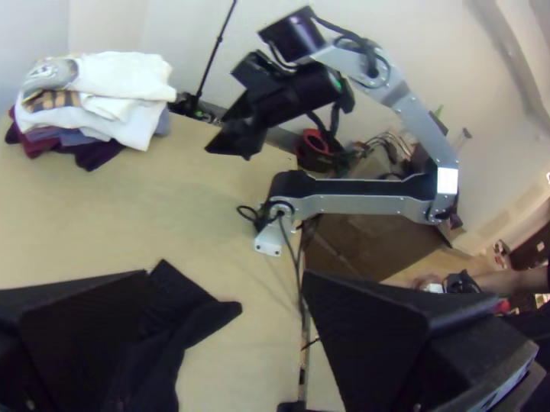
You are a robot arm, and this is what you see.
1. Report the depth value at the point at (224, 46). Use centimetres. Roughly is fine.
150 centimetres
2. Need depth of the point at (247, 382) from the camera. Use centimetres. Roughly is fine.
34 centimetres
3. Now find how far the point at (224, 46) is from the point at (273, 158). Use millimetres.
1286 millimetres
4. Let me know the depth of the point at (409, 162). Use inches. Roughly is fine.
41 inches
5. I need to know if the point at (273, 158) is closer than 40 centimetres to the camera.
no
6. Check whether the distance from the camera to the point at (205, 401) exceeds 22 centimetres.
yes
